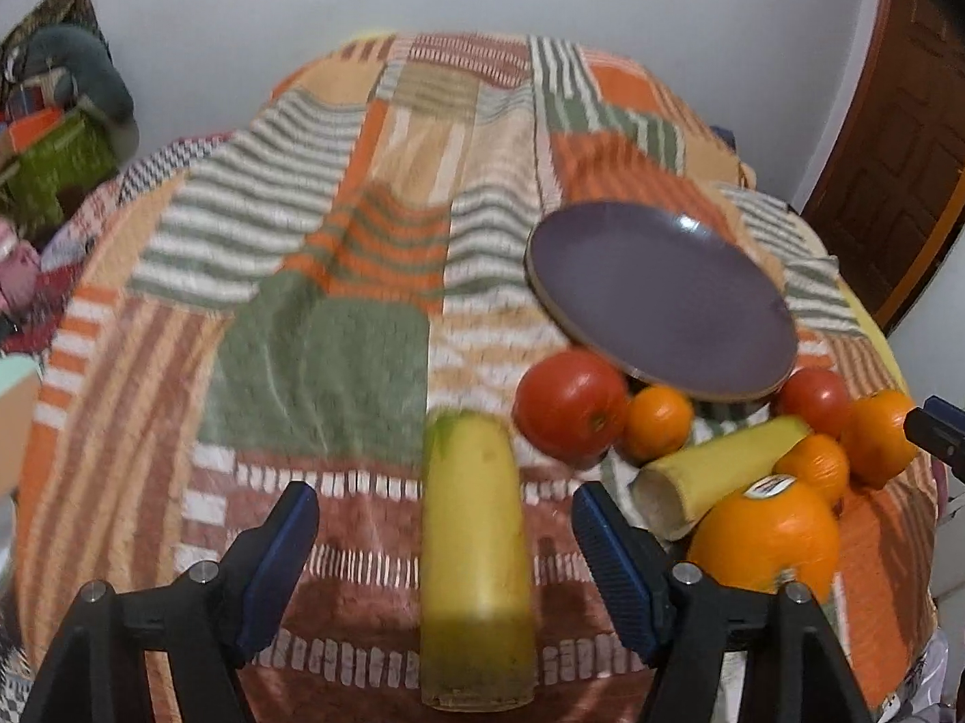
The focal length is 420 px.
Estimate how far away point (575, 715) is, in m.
0.099
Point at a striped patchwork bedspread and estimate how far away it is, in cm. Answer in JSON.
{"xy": [269, 318], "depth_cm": 19.1}
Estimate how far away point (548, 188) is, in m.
0.313
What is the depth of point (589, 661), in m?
0.111
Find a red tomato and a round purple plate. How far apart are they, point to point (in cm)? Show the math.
Red tomato: at (569, 401), depth ≈ 15.2 cm
Round purple plate: at (637, 281), depth ≈ 24.7 cm
Gap across the image ≈ 10.5 cm
Depth gap = 24.7 − 15.2 = 9.5 cm
Total distance = √(gap across the image² + depth gap²) = √(10.5² + 9.5²) = 14.2 cm
